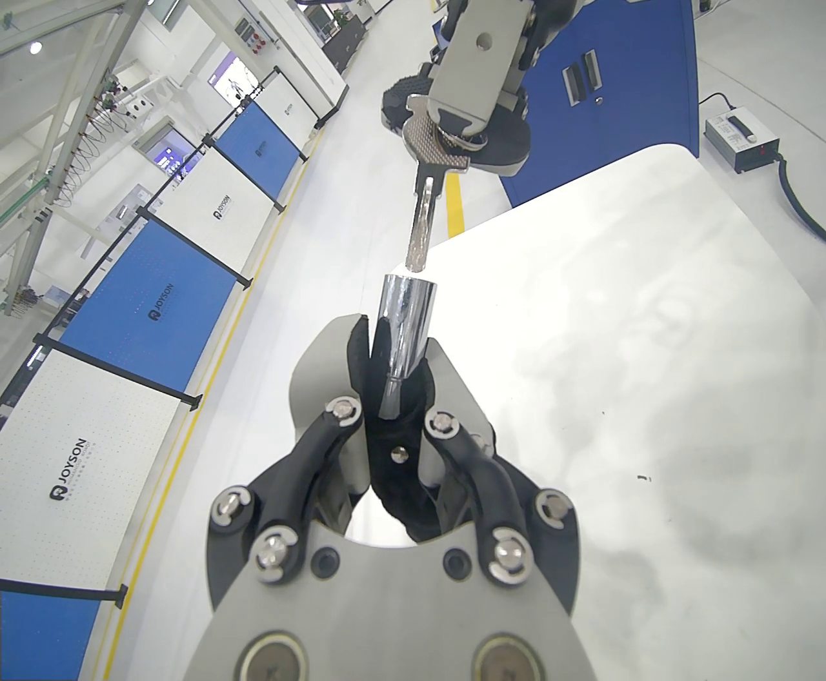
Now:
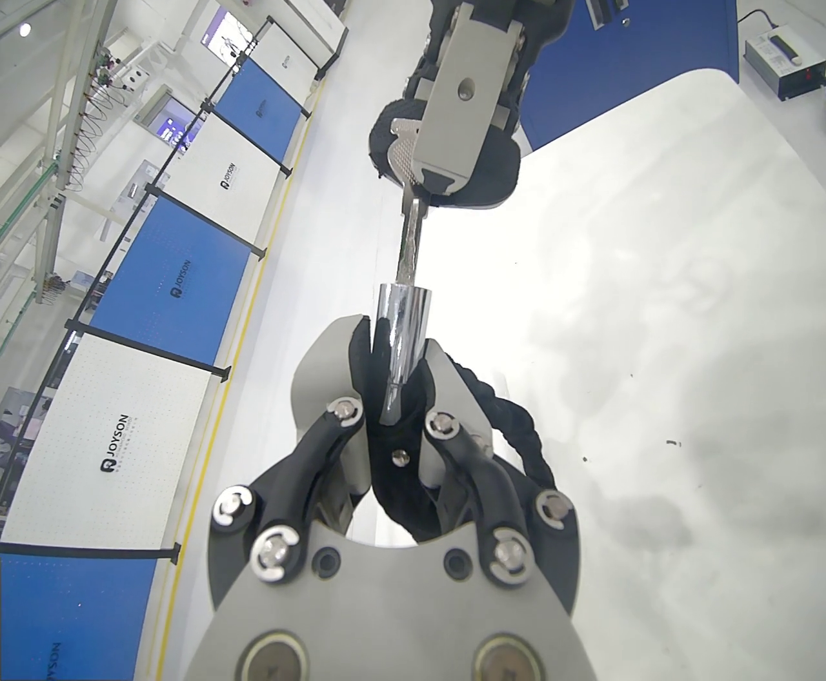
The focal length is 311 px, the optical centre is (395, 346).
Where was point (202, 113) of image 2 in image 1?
[203, 147]
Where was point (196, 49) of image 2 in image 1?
[202, 88]
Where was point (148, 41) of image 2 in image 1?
[156, 74]
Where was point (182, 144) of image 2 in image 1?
[178, 173]
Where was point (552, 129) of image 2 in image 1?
[530, 190]
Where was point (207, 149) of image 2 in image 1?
[203, 181]
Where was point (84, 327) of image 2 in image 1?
[53, 343]
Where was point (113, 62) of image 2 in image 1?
[120, 89]
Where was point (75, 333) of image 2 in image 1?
[41, 349]
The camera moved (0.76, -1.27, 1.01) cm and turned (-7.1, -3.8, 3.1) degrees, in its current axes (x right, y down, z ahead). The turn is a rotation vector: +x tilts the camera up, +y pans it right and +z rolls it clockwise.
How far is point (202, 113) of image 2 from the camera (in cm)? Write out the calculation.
In image 1: (203, 147)
Lens distortion: too large to triangulate
Estimated depth ≈ 331.4 cm
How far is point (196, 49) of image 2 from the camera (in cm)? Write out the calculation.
In image 1: (202, 88)
Lens distortion: too large to triangulate
Estimated depth ≈ 424.1 cm
